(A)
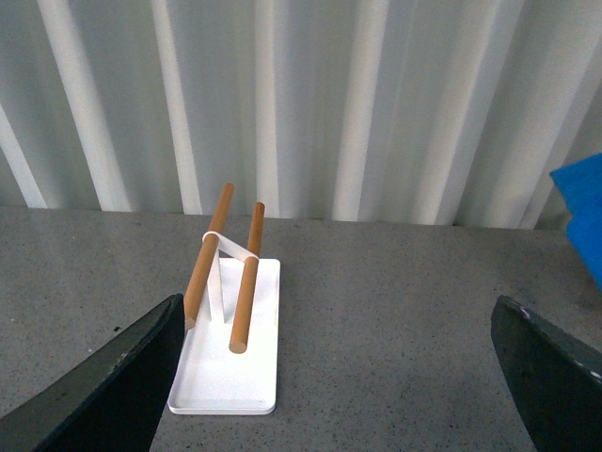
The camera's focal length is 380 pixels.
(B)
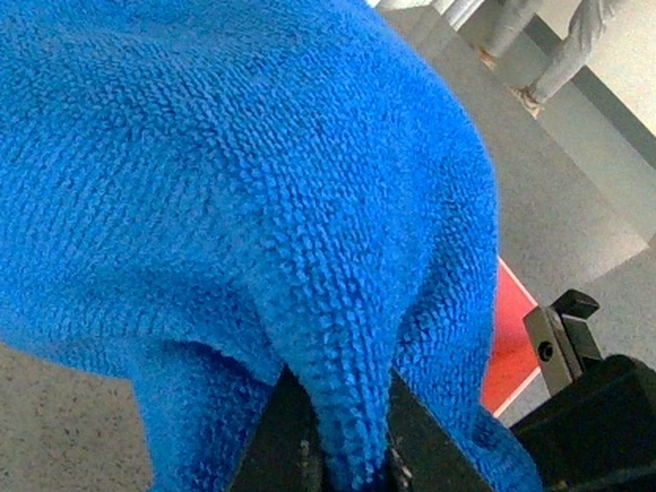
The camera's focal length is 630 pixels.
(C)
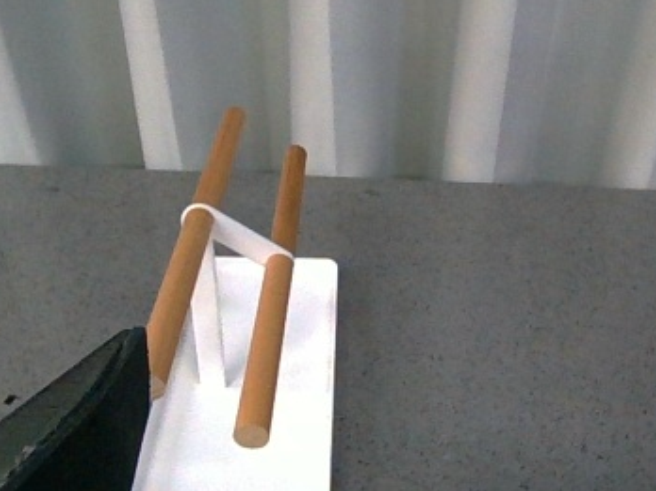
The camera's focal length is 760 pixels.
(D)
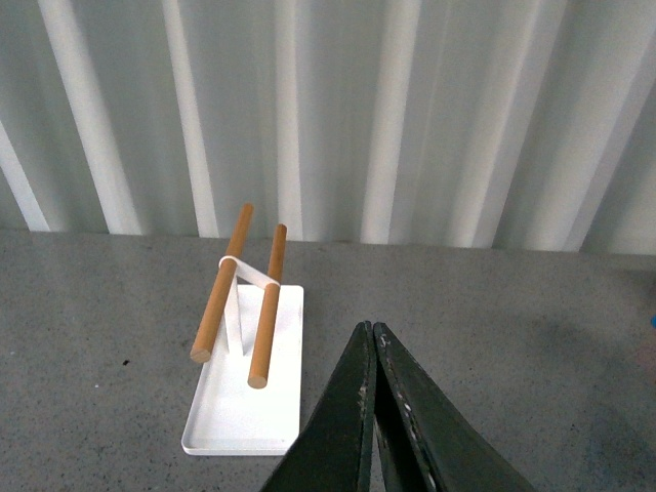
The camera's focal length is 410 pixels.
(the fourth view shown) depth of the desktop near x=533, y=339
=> That's 52.0 centimeters.
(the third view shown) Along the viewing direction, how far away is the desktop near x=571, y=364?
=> About 49.7 centimeters.
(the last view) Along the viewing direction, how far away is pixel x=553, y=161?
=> I'd say 65.4 centimeters.
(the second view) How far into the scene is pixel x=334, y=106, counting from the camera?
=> It's roughly 10.6 centimeters from the lens.
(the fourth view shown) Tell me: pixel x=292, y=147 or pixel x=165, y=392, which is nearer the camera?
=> Pixel x=165, y=392 is closest.
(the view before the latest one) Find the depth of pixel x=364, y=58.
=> Pixel x=364, y=58 sits about 63.2 centimeters away.
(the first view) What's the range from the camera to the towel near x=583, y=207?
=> 45.9 centimeters from the camera.
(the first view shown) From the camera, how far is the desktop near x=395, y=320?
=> 48.9 centimeters.
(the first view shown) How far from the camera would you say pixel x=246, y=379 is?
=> I'd estimate 40.1 centimeters.
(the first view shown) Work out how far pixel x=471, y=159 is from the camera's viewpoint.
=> The camera is 64.8 centimeters from pixel x=471, y=159.
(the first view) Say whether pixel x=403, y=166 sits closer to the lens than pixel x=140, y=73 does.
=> no
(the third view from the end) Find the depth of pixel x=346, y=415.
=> Depth: 7.6 centimeters.
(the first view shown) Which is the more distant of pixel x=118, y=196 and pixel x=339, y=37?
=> I'd go with pixel x=118, y=196.
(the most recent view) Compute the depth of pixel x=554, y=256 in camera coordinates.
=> About 70.6 centimeters.
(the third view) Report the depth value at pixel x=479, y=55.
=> Close to 62.0 centimeters.
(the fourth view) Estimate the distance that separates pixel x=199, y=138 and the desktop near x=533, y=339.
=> Straight line: 53.4 centimeters.
